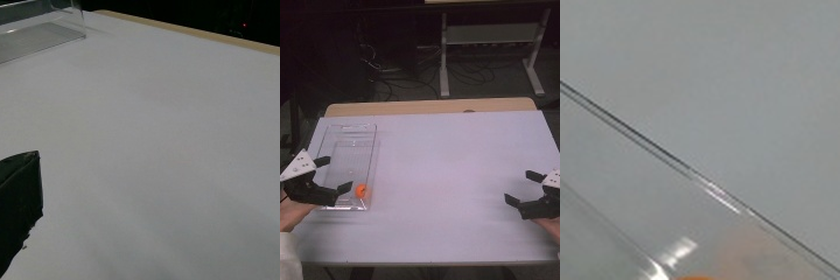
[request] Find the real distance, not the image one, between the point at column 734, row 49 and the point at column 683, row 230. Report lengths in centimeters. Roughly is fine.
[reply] 16 cm
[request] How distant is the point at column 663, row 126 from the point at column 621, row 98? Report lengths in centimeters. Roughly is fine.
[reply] 4 cm
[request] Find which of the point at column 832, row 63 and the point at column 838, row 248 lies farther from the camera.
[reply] The point at column 832, row 63
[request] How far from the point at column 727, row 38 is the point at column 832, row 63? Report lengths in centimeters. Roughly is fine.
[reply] 7 cm
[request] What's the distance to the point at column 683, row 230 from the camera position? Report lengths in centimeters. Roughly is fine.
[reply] 25 cm
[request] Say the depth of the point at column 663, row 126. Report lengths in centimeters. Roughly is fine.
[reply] 31 cm
